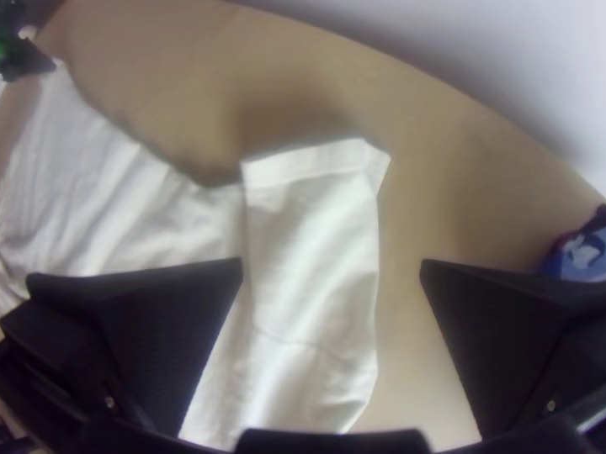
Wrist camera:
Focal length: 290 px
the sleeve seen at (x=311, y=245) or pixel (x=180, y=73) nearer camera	the sleeve seen at (x=311, y=245)
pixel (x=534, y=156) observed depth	19.5 cm
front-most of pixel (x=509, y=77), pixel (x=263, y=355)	pixel (x=263, y=355)
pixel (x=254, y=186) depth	20.1 cm
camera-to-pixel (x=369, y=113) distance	21.8 cm
